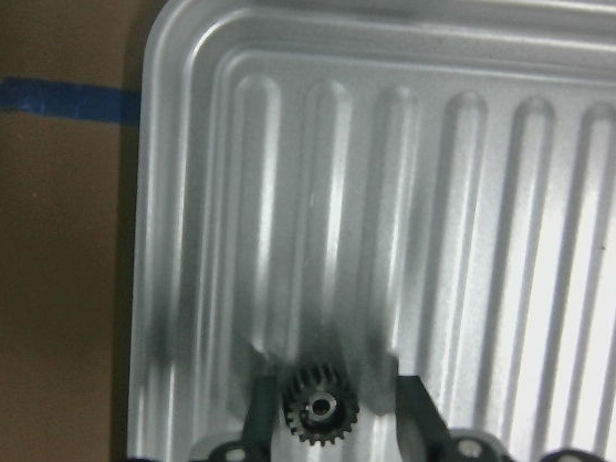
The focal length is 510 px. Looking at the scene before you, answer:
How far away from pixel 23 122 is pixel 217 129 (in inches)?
2.20

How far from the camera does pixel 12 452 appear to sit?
0.16 metres

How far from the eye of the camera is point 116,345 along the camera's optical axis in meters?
0.16

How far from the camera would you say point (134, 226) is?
152mm

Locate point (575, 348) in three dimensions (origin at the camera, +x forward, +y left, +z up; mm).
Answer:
(163, -84, -37)

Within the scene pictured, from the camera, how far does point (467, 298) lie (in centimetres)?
15.9

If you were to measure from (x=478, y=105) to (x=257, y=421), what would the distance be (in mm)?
108

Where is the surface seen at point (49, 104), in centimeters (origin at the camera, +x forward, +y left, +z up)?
(14.6, 7.5, 3.6)

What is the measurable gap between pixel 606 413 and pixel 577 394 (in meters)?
0.01

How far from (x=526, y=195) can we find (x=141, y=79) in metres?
0.12

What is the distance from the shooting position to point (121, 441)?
0.16 metres

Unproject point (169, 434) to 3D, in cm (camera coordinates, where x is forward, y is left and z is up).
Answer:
(15.9, 4.3, -6.3)

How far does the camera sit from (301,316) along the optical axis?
15.8 cm

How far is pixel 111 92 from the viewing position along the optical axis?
0.15 meters

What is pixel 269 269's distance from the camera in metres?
0.15

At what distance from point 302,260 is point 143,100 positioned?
0.210 feet

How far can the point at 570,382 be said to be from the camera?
165mm

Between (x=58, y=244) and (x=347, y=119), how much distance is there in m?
0.09
